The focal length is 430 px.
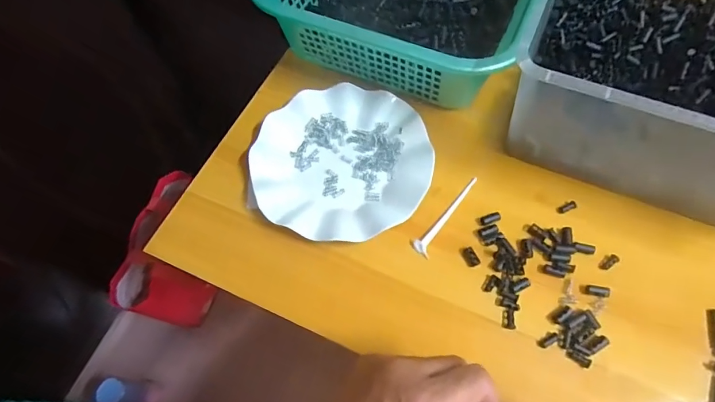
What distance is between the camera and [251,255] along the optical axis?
42.8 cm

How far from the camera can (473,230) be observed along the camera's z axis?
41.7cm

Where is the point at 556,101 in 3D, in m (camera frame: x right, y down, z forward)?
(0.216, -0.107, 0.460)

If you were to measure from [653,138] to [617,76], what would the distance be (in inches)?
3.27

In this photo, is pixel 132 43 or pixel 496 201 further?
pixel 132 43

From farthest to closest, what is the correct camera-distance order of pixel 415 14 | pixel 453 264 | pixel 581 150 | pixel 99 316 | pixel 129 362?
pixel 129 362, pixel 99 316, pixel 415 14, pixel 581 150, pixel 453 264

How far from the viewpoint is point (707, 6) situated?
46.5 centimetres

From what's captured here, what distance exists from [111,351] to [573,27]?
3.195 ft

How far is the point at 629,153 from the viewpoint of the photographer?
17.40 inches

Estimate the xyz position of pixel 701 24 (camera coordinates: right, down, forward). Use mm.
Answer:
(370, -189, 457)

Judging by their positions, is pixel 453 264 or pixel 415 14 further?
pixel 415 14

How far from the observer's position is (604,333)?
1.211 ft

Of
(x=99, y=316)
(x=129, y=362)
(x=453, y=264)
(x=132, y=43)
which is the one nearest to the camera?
(x=453, y=264)

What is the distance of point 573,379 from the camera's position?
35.8 centimetres

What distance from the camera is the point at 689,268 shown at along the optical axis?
395mm

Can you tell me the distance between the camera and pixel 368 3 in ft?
1.76

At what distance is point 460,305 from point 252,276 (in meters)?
0.20

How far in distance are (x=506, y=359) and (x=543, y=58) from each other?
13.10 inches

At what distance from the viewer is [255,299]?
420 millimetres

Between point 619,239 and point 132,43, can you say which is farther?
point 132,43

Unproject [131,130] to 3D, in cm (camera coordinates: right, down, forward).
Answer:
(-40.2, -12.7, 75.8)

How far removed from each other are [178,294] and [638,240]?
658 millimetres

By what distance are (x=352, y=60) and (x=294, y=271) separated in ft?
0.79
